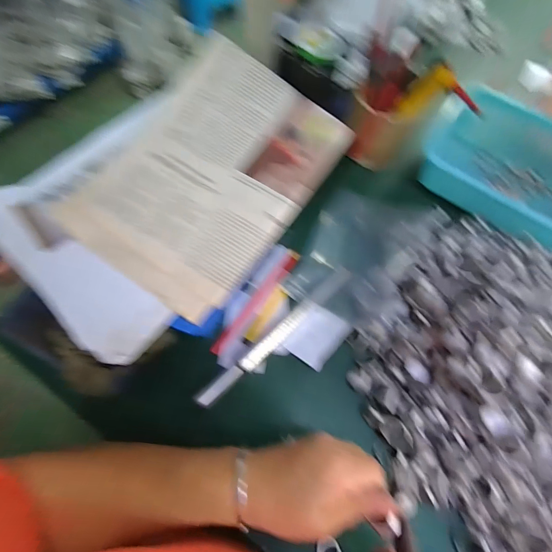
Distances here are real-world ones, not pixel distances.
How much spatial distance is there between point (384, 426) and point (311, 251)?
226 millimetres

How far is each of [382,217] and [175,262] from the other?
0.29m

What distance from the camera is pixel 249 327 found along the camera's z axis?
0.38 m

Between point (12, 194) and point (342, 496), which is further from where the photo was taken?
point (12, 194)

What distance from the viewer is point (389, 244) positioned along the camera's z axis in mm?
411

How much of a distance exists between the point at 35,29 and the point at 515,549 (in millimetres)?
1954

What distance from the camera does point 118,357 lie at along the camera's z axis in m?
0.27

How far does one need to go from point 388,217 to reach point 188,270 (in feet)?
0.95

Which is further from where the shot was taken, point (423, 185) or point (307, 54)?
point (423, 185)

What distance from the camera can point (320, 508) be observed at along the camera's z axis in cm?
21.6

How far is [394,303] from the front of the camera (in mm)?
375

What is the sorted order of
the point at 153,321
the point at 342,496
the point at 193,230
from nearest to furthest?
1. the point at 342,496
2. the point at 153,321
3. the point at 193,230

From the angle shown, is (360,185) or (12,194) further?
(360,185)

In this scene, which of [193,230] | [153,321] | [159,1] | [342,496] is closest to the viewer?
[342,496]

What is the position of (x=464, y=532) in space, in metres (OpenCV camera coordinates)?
(0.186, 0.252, 0.305)

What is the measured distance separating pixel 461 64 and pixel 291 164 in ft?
1.87

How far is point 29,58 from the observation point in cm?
126.6

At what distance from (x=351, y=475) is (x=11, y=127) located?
1.88 m

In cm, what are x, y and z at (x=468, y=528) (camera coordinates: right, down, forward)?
(19.3, 25.4, 31.2)

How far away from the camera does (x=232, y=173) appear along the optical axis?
341 millimetres

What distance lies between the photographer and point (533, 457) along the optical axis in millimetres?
288

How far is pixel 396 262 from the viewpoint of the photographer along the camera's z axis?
0.40m

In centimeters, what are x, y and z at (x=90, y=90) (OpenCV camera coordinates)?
(-90.1, -90.3, 150.8)
